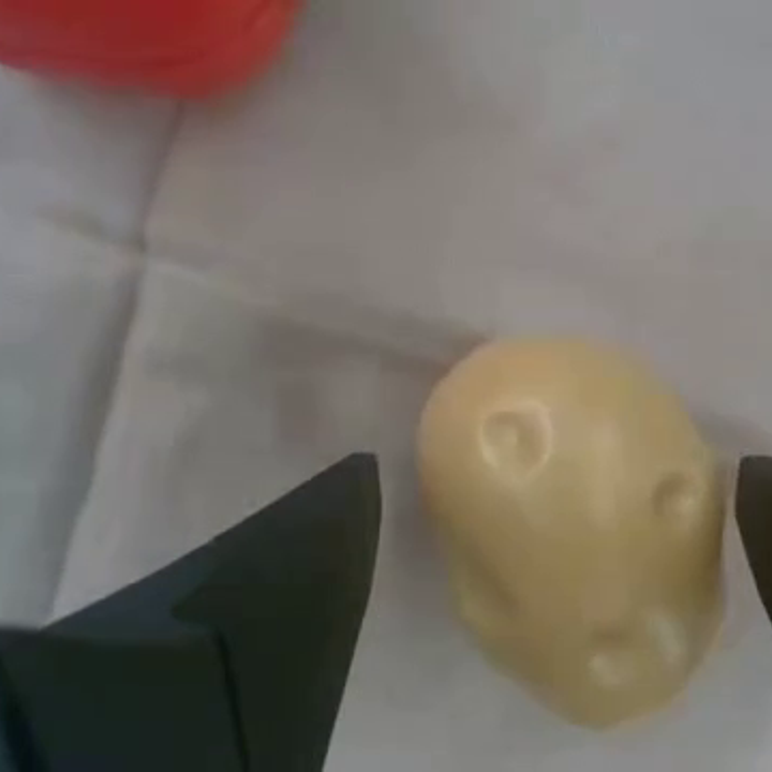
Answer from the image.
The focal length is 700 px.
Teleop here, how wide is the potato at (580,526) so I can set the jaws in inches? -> 1.6
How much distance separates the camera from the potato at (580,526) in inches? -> 3.8
